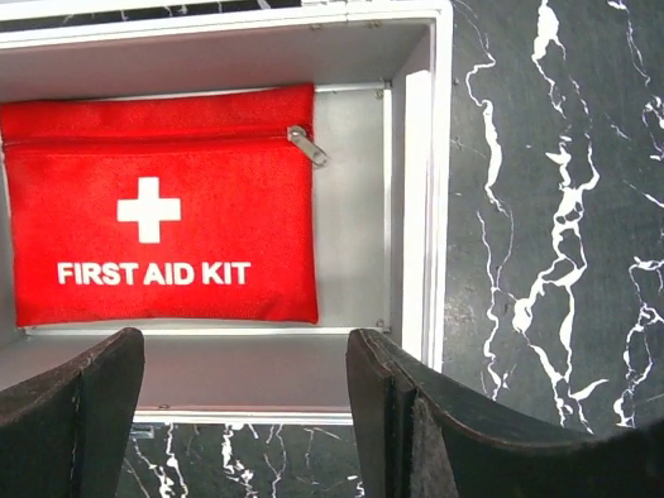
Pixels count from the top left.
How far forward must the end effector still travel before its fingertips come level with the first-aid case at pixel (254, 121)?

16.0 centimetres.

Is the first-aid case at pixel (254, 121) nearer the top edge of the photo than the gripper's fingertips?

Yes.

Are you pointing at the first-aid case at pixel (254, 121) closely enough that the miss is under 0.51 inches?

No.

